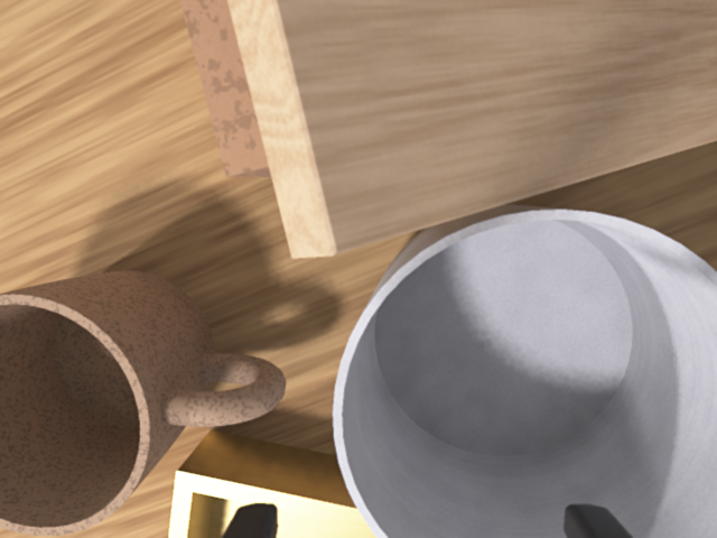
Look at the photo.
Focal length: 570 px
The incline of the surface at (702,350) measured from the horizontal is 88 deg.
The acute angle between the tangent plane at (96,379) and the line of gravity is 90 deg.
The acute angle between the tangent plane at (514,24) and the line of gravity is 50 deg.
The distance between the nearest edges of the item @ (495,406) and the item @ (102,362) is 2.3 cm.
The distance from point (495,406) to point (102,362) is 14.7 cm.
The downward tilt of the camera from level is 79 deg.
